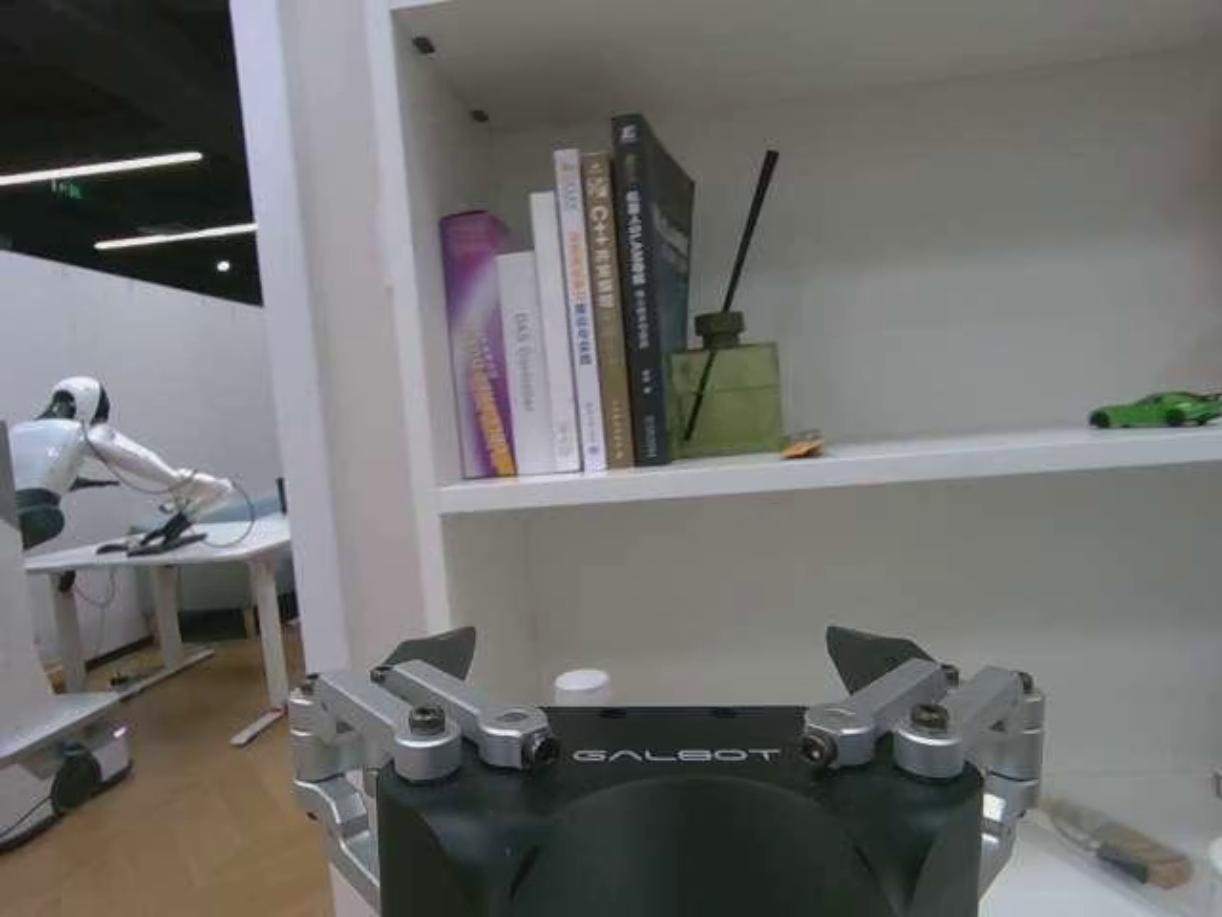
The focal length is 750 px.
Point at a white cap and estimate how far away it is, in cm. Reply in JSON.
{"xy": [583, 682], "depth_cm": 52.8}
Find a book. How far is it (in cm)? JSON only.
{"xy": [653, 289], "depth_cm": 55.6}
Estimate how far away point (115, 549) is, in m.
3.10
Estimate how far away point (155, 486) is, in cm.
266.5
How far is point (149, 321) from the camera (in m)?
4.35
